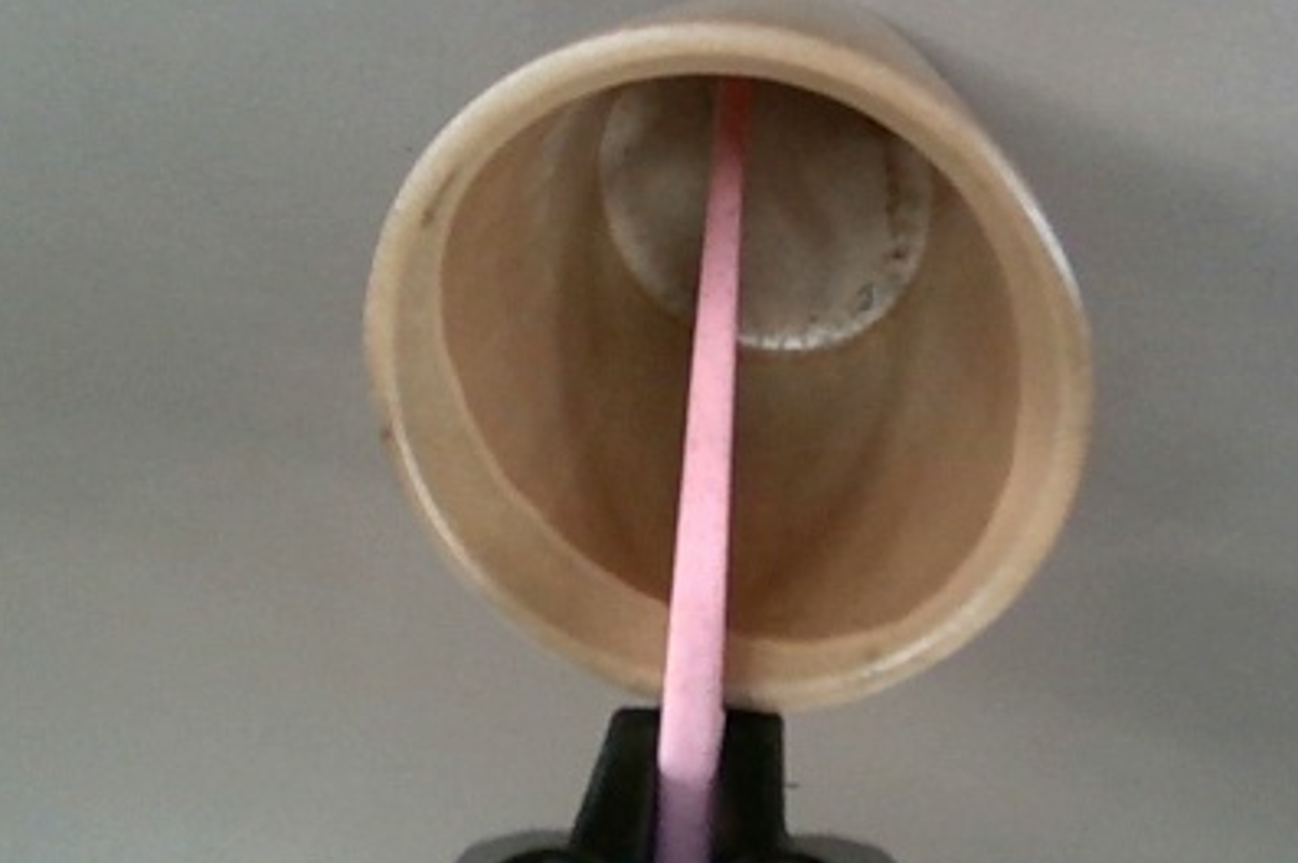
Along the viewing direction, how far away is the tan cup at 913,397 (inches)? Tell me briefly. In camera coordinates, the tan cup at 913,397 has a depth of 8.5 inches.
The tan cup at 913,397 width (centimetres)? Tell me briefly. The tan cup at 913,397 is roughly 7.9 centimetres across.
